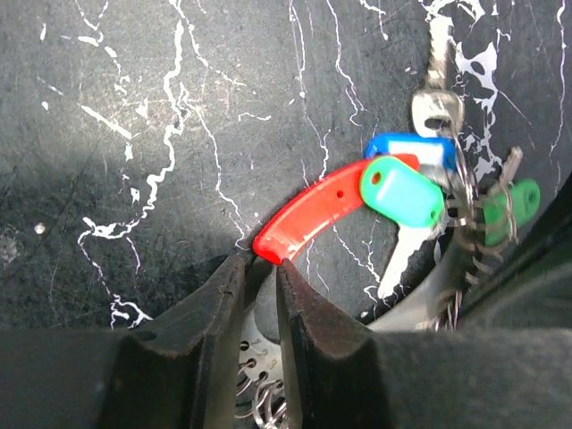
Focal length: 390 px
Find the depth of pixel column 391, row 138. [inches] Answer in JSON.
=> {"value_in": 6.7}
Pixel column 208, row 283 or pixel column 321, row 234: which one is farther away from the camera? Answer in JSON.
=> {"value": "pixel column 321, row 234"}
Find the real distance, not the image one, between pixel column 208, row 283 and pixel column 311, row 136. [inches] Answer in JSON.
=> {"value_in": 3.0}
Estimate the camera's range to pixel column 528, row 223. [inches] Answer in JSON.
=> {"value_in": 8.5}
What's the distance between pixel column 302, row 326 and pixel column 391, row 138, in inches? Answer in JSON.
=> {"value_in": 4.5}
distance camera pixel column 302, row 326
[inches] Answer in JSON.
=> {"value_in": 3.2}
